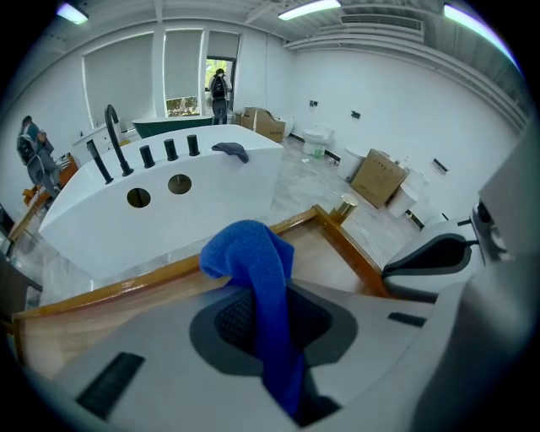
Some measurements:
I'd like the distance from the camera to the surface at [243, 251]. Roughly is fine.
Answer: 0.1 m
Give the depth of the surface at [315, 147] relative to the camera.
Options: 1.6 m | 2.3 m
Answer: 2.3 m
Give the depth of the surface at [342, 150] relative to the camera.
Options: 3.6 m | 2.3 m | 1.5 m | 5.6 m
Answer: 2.3 m
Depth to the surface at [349, 280], please. Roughly is fine.
Answer: 0.1 m
Is the surface at [347, 240] at less than 0.3 m from the camera?
Options: No | Yes
Answer: Yes
So how far away from us is the surface at [234, 107] in this picture?
Options: 2.6 m | 1.6 m
Answer: 2.6 m
